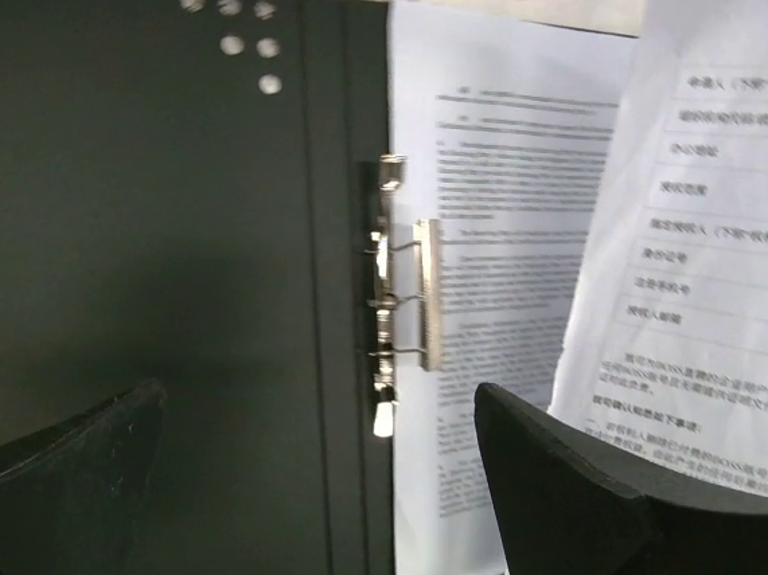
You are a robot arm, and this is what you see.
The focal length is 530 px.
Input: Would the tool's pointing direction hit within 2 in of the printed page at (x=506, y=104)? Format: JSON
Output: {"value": false}
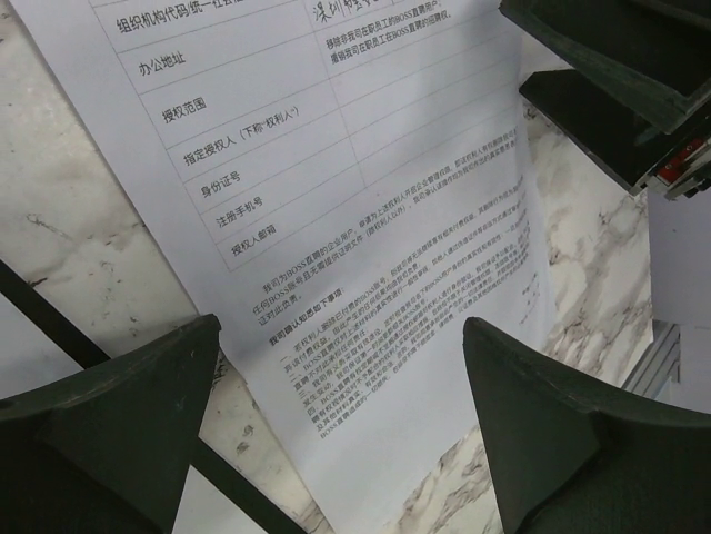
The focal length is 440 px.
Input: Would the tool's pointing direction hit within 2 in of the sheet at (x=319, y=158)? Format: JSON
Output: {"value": true}
